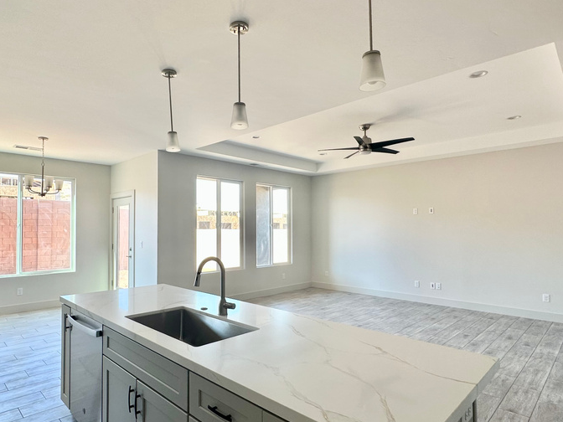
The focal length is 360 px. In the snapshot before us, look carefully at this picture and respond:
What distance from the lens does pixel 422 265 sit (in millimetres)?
6860

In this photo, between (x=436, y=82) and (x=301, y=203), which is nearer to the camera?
(x=436, y=82)

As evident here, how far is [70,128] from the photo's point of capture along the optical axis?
4174mm

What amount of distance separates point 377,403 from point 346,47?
222 centimetres

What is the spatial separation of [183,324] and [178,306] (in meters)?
0.13

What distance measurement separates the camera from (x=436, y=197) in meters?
6.75

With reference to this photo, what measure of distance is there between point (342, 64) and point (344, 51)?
0.68ft

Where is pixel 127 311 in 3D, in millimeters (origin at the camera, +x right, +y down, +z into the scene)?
(-940, 609, 2066)

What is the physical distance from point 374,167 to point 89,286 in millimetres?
5980

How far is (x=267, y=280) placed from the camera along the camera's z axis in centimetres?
744

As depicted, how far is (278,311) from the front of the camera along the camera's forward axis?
7.01 ft

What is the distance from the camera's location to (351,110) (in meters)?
4.43

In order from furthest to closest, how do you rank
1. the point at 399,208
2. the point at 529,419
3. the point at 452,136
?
1. the point at 399,208
2. the point at 452,136
3. the point at 529,419

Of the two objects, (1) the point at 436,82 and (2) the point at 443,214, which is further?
(2) the point at 443,214

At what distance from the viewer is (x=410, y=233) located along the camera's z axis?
7.02 meters

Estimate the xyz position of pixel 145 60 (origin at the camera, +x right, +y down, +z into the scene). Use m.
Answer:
(-1.01, -1.11, 2.58)

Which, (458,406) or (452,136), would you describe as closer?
(458,406)

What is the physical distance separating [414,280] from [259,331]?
585 centimetres

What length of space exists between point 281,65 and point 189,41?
729 millimetres

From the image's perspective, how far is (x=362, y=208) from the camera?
7673 millimetres

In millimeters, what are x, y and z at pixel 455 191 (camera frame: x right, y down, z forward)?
(2951, -327, 6571)

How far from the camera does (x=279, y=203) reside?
7938 mm

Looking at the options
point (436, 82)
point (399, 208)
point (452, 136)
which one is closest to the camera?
point (436, 82)
